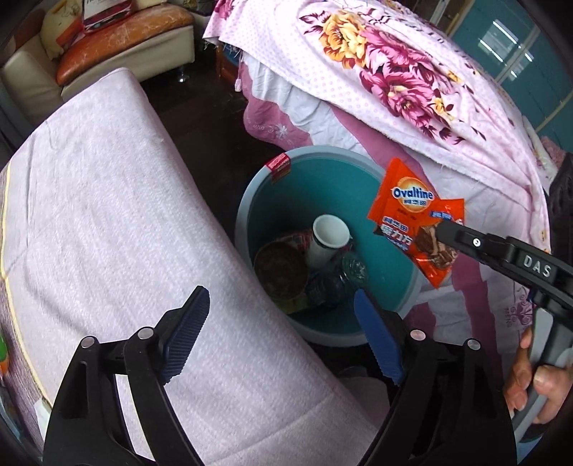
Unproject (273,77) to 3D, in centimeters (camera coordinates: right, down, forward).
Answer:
(-1.4, -34.3, 39.6)

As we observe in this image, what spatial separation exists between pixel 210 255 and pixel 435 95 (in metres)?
0.31

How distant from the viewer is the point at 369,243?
353mm

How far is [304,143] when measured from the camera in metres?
0.49

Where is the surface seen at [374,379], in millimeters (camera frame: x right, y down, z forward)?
(142, 222, 256)

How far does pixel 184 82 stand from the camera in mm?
896

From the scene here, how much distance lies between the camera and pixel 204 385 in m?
0.11

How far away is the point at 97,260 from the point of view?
125 millimetres

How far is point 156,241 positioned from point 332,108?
1.190ft

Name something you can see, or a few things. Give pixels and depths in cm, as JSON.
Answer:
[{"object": "round teal plastic bin", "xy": [250, 212], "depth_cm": 22.1}, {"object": "white paper cup", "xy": [330, 240], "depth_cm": 31.9}]

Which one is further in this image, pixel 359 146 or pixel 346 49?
pixel 359 146

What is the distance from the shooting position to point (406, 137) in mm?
236

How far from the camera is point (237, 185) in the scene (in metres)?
0.78

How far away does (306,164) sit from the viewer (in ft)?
0.89

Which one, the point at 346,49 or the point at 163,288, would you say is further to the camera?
the point at 346,49

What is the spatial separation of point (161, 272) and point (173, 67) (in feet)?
3.56

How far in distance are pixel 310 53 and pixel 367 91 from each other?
13.1cm

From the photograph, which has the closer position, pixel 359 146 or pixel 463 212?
pixel 463 212
